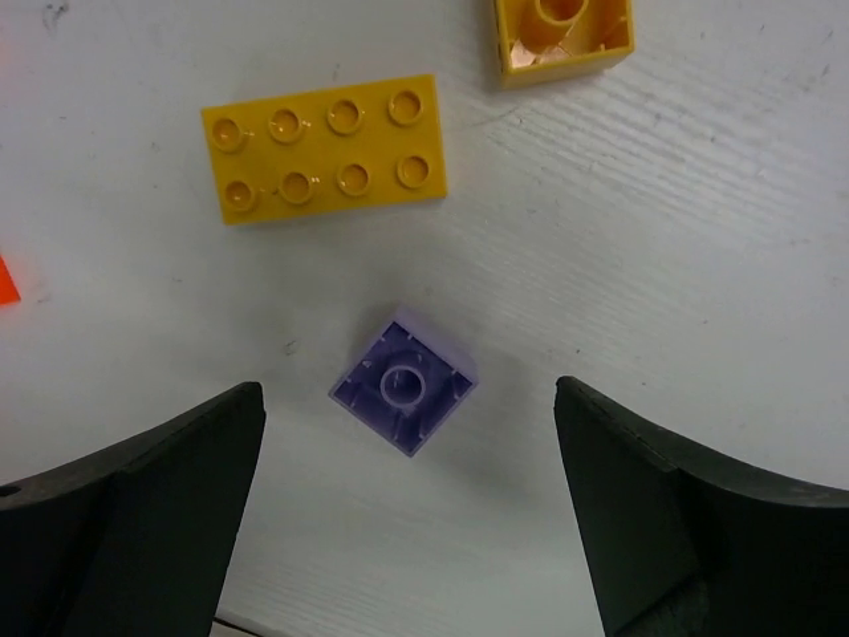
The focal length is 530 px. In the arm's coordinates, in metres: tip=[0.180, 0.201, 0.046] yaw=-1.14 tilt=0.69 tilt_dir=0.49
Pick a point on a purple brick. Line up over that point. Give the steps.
Purple brick: at (411, 377)
Where the gripper would land: (409, 385)
Gap right in the image ~ 0.001 m
Gap up in the image ~ 0.002 m
Image right, in the arm's axes = (cos(yaw), sin(yaw)) = (cos(-1.14), sin(-1.14)) = (0.418, -0.909)
Image up, in the arm's axes = (-sin(yaw), cos(yaw)) = (0.909, 0.418)
Move = gap right * image right + gap up * image up = 0.001 * (0.418, -0.909) + 0.002 * (0.909, 0.418) = (0.002, 0.000) m
Goal = tip + move = (0.180, 0.201) + (0.002, 0.000) = (0.182, 0.201) m
Distance to move = sqrt(0.002**2 + 0.000**2) = 0.002 m
Already lined up (within 0.02 m)? 0.002 < 0.02, so yes
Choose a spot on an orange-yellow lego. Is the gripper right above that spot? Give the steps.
Orange-yellow lego: at (352, 146)
Where the gripper would land: (409, 385)
Gap right in the image ~ -0.014 m
Gap up in the image ~ 0.067 m
Image right, in the arm's axes = (cos(yaw), sin(yaw)) = (cos(-1.14), sin(-1.14)) = (0.418, -0.909)
Image up, in the arm's axes = (-sin(yaw), cos(yaw)) = (0.909, 0.418)
Move = gap right * image right + gap up * image up = -0.014 * (0.418, -0.909) + 0.067 * (0.909, 0.418) = (0.055, 0.041) m
Goal = tip + move = (0.180, 0.201) + (0.055, 0.041) = (0.235, 0.242) m
Distance to move = sqrt(0.055**2 + 0.041**2) = 0.069 m
Lined up (within 0.02 m)? 0.069 >= 0.02, so no
